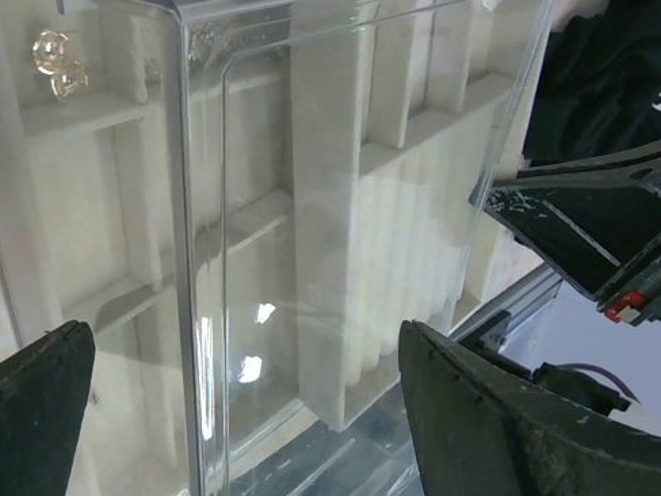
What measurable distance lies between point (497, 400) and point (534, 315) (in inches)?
31.69

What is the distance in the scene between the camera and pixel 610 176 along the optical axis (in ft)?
0.95

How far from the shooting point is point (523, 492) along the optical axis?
0.09 metres

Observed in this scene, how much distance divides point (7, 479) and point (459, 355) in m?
0.09

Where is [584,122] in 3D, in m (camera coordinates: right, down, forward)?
(0.190, -0.095, 0.477)

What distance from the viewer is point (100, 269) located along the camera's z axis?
8.22 inches

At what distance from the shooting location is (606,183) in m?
0.29

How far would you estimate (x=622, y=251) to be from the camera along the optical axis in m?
0.30

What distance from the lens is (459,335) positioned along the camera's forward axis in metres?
0.64

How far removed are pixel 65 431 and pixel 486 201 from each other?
0.861 feet

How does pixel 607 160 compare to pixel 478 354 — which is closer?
pixel 607 160

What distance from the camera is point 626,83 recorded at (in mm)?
491

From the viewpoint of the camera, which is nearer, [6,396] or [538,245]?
[6,396]

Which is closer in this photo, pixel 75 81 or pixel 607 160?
pixel 75 81

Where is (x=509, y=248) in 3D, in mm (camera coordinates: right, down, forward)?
(180, 1, 633)

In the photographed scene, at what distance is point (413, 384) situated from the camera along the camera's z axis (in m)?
0.14

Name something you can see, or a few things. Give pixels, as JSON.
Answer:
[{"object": "clear box", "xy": [365, 138]}]
